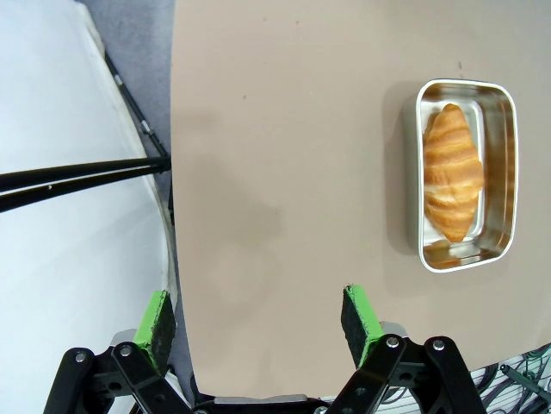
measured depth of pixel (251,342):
348mm.
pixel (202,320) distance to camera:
343mm.
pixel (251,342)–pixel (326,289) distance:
110mm.
